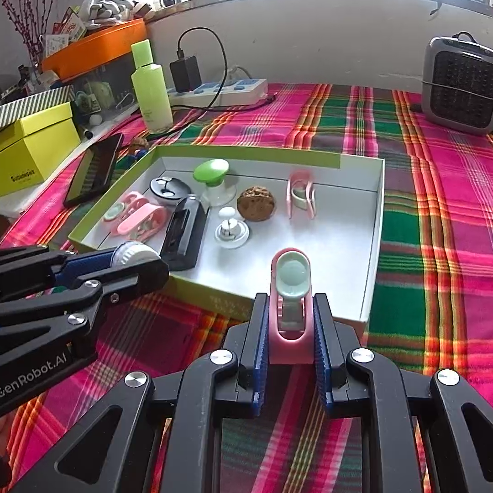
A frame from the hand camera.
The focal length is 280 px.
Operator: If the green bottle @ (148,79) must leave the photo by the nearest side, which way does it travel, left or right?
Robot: left
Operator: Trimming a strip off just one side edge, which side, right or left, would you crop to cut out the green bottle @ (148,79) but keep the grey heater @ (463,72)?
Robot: left
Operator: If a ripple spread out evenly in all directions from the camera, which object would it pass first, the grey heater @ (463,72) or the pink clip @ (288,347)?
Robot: the pink clip
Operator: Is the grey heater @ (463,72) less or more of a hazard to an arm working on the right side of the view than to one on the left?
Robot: more
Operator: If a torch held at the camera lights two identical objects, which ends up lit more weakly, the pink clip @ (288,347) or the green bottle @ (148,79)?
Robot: the green bottle
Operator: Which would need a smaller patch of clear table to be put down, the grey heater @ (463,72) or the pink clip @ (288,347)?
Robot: the pink clip
